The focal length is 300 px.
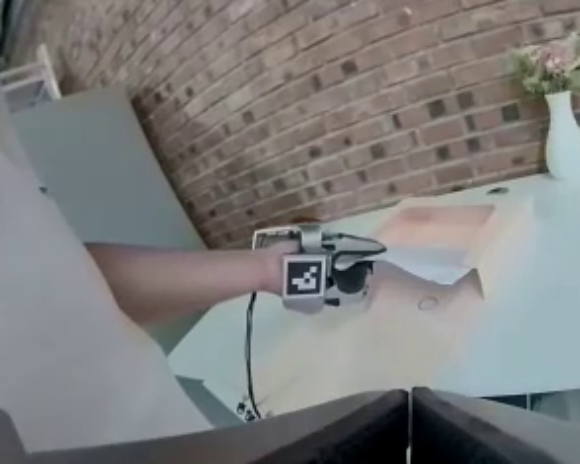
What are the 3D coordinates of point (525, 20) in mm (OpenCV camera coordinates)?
(550, -571, 510)

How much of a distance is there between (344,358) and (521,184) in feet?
2.200

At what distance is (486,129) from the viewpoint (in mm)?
692

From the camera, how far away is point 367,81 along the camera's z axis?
819mm

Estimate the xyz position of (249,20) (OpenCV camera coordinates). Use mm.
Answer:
(-176, -693, 926)

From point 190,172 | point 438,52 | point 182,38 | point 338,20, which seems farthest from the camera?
point 190,172

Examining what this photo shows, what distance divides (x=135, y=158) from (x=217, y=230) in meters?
0.476

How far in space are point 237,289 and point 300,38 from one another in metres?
0.813

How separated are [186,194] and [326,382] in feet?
4.048

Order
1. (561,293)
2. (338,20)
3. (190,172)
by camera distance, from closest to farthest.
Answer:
(561,293) < (338,20) < (190,172)

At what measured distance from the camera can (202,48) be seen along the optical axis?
106.9 cm

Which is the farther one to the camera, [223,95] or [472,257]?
[223,95]

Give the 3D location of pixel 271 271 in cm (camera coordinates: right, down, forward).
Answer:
(-2.7, 5.4, 42.3)

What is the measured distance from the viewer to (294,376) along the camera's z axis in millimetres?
505

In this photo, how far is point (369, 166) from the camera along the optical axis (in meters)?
0.940

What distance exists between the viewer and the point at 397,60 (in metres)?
0.746

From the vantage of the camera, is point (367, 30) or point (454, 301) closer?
point (454, 301)

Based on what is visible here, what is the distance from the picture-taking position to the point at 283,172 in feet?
3.712

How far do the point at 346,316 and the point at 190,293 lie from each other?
0.997 feet

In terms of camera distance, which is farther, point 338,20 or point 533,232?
point 338,20

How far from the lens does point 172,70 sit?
1184 millimetres

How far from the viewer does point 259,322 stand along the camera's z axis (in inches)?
29.05

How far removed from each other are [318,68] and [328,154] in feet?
0.925
